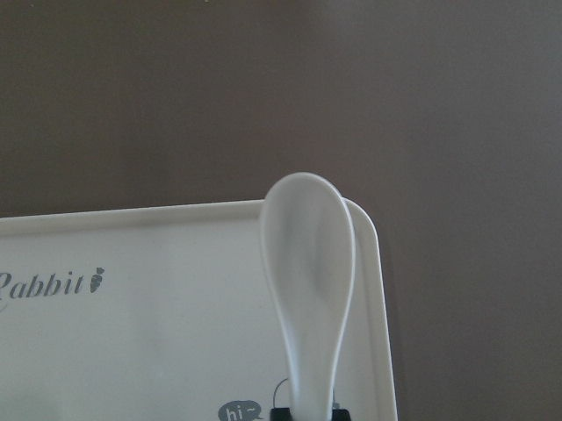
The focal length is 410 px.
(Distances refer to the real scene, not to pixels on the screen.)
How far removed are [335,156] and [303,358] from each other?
0.168 m

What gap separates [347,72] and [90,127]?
19.6 centimetres

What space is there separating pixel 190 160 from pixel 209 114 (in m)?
0.037

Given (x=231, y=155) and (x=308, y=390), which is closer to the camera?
(x=308, y=390)

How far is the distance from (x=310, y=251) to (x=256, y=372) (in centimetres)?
12.4

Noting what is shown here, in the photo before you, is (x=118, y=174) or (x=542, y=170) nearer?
(x=118, y=174)

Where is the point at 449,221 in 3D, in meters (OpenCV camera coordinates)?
(0.125, 0.006, 0.305)

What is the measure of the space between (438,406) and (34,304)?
0.285 m

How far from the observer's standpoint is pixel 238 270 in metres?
0.287

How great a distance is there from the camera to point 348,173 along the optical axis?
0.305 meters

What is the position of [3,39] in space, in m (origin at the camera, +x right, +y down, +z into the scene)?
(-0.207, -0.129, 0.302)

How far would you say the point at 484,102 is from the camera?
322 mm

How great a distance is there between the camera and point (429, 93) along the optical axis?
32.0 cm

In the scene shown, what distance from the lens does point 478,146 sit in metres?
0.316

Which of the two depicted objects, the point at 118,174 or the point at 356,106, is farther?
the point at 356,106

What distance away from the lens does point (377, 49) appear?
0.322 meters

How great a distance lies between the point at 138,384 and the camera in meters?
0.271

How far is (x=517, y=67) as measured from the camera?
1.078 feet

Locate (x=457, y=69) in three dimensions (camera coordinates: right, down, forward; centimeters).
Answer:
(14.0, -11.4, 32.4)

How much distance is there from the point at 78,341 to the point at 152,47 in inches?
8.57

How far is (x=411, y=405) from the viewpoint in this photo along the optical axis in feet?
0.926
